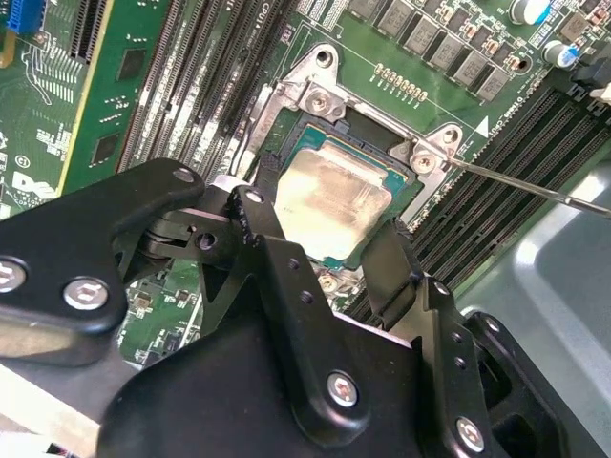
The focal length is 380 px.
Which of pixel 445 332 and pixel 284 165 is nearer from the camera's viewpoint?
pixel 445 332

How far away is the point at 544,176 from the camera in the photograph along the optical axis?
15.1cm

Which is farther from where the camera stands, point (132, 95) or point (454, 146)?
point (454, 146)

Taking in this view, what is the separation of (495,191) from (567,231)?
0.037m

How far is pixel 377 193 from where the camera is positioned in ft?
0.483

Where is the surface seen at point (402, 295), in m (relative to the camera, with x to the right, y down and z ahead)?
(0.031, 0.022, 0.120)

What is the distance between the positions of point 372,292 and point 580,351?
77 millimetres

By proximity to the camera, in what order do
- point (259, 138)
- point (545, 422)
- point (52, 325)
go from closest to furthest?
point (52, 325) → point (545, 422) → point (259, 138)

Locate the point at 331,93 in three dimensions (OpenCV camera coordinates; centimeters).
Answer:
(1.0, -4.6, 13.0)

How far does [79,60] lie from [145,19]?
2.8 centimetres

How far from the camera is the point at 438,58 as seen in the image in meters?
0.124

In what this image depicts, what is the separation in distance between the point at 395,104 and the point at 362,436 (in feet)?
0.361

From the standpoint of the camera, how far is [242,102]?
133 millimetres

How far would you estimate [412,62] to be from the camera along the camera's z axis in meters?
0.128

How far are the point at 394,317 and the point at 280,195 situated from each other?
62 mm

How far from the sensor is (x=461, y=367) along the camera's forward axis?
0.276ft

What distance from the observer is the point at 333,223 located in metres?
0.154

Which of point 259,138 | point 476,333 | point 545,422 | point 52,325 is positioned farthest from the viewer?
point 259,138

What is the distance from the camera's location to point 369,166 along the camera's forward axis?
0.143 meters

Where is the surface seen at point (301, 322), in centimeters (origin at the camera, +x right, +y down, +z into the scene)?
(0.0, 1.8, 7.1)

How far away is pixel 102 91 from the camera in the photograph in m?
0.104

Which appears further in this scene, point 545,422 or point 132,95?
point 132,95

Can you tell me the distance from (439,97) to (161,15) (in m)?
0.095
